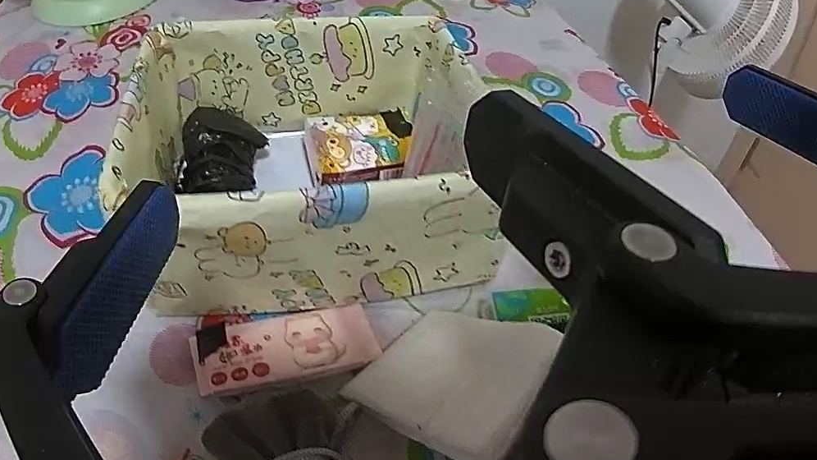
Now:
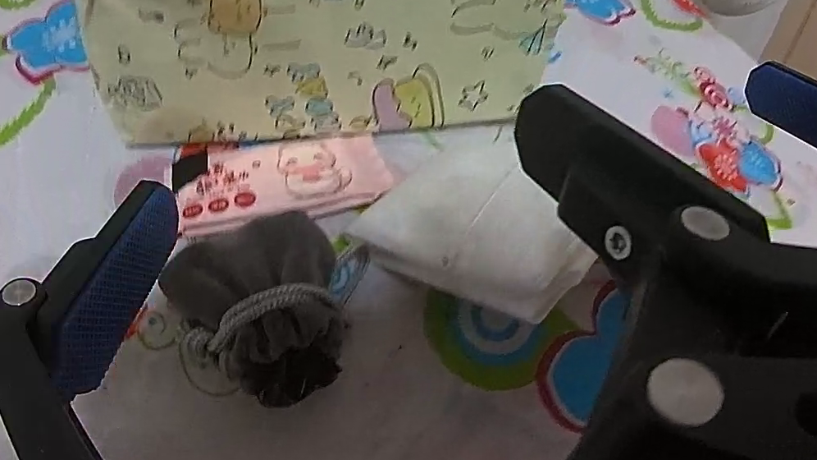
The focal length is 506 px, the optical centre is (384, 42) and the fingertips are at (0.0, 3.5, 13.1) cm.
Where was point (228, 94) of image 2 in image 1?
[241, 288]
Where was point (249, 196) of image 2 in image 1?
[264, 367]
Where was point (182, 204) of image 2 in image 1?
[209, 371]
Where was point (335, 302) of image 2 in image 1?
[338, 457]
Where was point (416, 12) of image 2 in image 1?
[394, 231]
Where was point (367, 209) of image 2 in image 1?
[359, 374]
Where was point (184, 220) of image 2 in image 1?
[213, 386]
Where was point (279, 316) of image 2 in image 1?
out of view
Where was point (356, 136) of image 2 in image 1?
[348, 306]
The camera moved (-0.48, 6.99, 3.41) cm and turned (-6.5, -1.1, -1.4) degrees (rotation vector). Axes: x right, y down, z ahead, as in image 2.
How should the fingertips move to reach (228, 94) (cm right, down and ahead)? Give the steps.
Match in image 1: (241, 288)
Lens distortion: too large to triangulate
Depth ≈ 19.1 cm
Right of the camera ≈ -6.1 cm
Down from the camera ≈ 2.0 cm
Offset = (right, down, depth) − fingertips = (-6.1, 2.0, 19.1) − (0.0, 3.5, 13.1) = (-6.1, -1.5, 6.0) cm
If I closed now, would that point be between the fingertips? no
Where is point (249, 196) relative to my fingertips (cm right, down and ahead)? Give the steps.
Match in image 1: (264, 367)
Lens distortion: too large to triangulate
Depth ≈ 18.2 cm
Right of the camera ≈ -5.1 cm
Down from the camera ≈ 5.9 cm
Offset = (right, down, depth) − fingertips = (-5.1, 5.9, 18.2) − (0.0, 3.5, 13.1) = (-5.1, 2.4, 5.1) cm
If I closed now, would that point be between the fingertips? no
